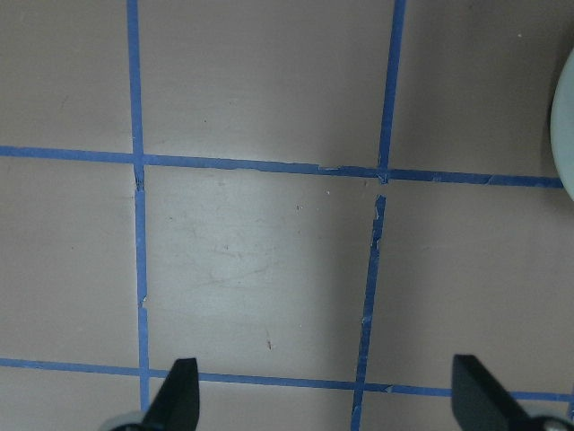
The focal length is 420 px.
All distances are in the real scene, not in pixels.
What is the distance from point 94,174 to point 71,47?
11.9 centimetres

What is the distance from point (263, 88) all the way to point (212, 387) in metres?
0.327

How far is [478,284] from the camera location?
0.429m

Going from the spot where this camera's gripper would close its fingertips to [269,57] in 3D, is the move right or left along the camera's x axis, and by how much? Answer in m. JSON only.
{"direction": "left", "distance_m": 0.031}

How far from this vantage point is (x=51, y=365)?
0.466m

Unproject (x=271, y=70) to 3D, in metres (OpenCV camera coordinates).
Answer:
(-0.017, -0.135, 0.383)

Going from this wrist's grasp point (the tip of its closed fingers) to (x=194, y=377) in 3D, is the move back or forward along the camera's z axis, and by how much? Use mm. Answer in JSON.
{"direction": "back", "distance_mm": 21}

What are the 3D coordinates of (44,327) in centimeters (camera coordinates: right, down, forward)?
(-26.8, 12.0, 45.4)

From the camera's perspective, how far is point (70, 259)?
1.424 feet

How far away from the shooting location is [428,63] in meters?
0.379

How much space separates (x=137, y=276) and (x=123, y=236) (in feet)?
0.146

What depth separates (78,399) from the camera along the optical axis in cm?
47.5

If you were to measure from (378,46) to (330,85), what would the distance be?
0.180 ft

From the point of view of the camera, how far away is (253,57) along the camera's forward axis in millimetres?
381

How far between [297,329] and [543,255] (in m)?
0.263

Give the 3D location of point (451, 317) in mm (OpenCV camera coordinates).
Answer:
(171, 106, 439)

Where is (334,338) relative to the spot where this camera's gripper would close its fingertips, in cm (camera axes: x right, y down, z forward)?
(3.7, 7.4, 28.8)

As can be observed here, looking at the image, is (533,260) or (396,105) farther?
(533,260)

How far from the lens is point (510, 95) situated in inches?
15.11

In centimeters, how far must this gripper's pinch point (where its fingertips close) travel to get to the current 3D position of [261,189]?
26.7

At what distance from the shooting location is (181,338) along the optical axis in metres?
0.453

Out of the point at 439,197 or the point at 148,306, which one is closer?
the point at 439,197

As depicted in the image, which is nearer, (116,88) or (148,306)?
(116,88)

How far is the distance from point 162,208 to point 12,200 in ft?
0.505

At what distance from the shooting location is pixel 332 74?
383 millimetres
